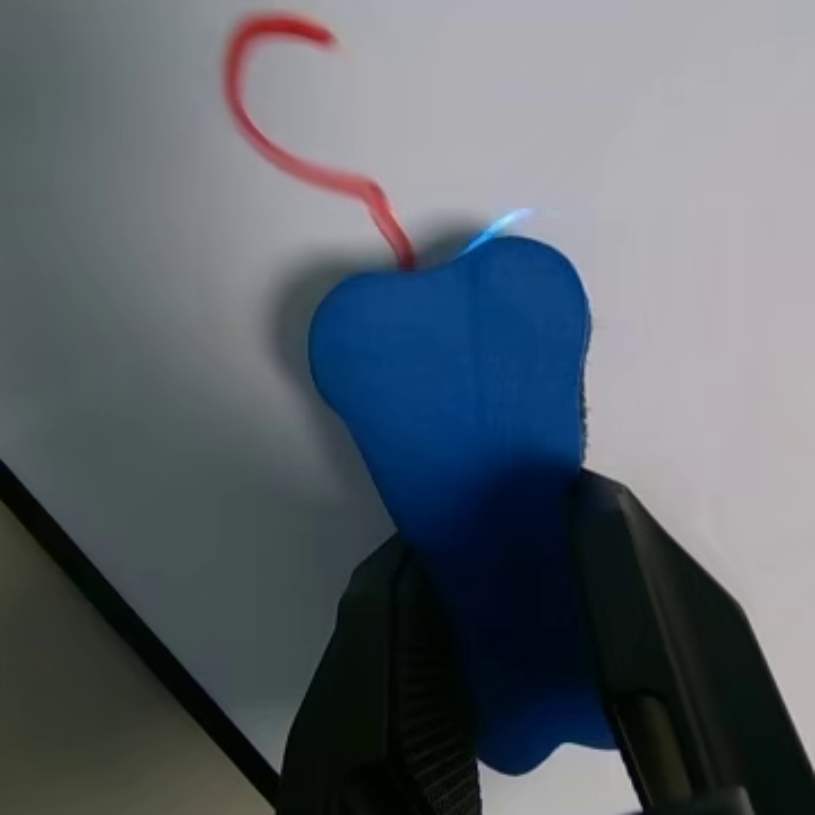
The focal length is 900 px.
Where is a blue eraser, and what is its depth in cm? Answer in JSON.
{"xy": [449, 365], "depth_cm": 12.2}
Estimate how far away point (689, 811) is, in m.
0.064
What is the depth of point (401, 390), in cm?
12.3
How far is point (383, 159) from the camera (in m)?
0.138
